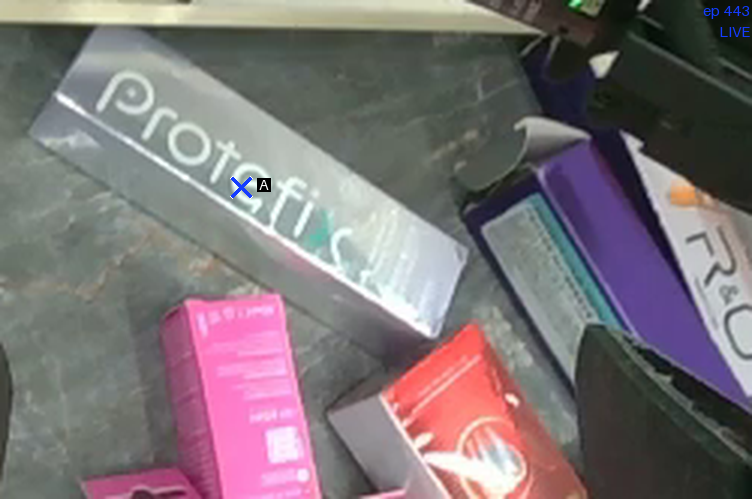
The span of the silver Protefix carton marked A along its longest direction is 6.6 in.
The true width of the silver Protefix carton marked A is 2.1 in.
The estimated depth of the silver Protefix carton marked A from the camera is 16.9 in.
